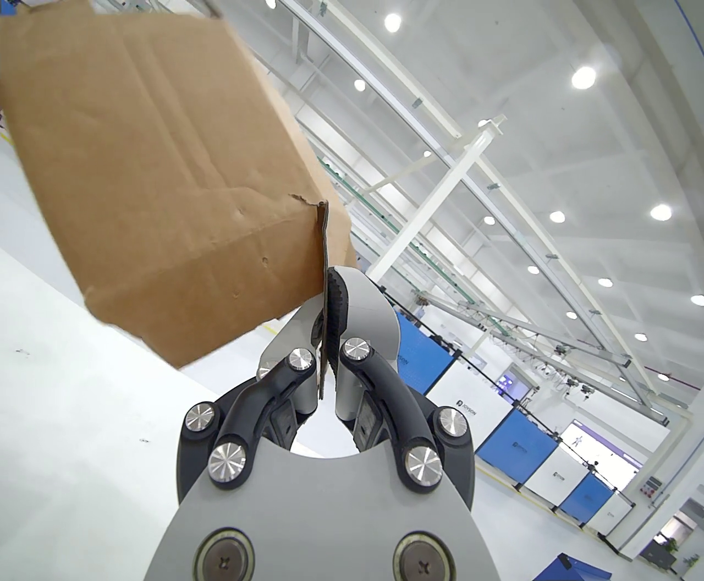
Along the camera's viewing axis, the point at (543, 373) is 556 cm out.
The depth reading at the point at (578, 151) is 297 cm.
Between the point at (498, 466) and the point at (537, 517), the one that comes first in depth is the point at (537, 517).
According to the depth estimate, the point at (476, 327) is 564 cm from the camera.
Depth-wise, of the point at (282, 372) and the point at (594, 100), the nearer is the point at (282, 372).
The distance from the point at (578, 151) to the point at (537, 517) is 441 cm.
